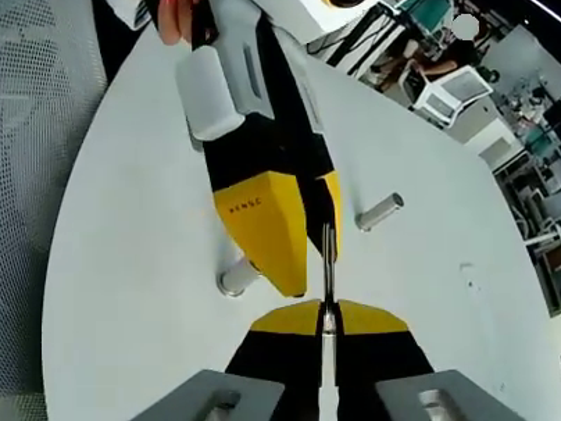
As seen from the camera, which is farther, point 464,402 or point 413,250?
point 413,250

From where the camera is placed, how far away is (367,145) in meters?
0.48

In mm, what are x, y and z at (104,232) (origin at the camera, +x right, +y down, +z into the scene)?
(-142, 22, 207)

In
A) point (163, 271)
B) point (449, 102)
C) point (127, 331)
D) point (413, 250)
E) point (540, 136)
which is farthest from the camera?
point (540, 136)

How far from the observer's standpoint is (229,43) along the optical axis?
9.6 cm

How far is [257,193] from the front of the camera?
10.4cm

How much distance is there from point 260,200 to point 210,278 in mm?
155

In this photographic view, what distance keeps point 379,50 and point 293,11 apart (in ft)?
7.49

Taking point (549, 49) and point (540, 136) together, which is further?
point (549, 49)

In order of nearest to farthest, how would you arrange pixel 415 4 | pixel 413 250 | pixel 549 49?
pixel 413 250, pixel 415 4, pixel 549 49

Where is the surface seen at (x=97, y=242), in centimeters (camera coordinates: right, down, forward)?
(-14.5, 2.9, 20.0)

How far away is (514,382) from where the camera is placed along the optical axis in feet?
1.20

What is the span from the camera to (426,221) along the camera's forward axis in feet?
1.50

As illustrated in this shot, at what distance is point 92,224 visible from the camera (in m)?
0.20

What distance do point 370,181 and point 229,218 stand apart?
1.180 feet

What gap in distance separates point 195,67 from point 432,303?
404 millimetres

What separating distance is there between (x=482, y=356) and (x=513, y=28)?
6.45m

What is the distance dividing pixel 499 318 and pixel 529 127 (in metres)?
3.99

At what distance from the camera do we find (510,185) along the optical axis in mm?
3760

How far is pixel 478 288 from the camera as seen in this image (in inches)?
17.61

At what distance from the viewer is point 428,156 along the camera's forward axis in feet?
2.01

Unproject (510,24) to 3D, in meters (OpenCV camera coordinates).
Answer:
(4.437, -3.525, 3.542)

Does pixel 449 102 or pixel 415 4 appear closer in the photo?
pixel 415 4
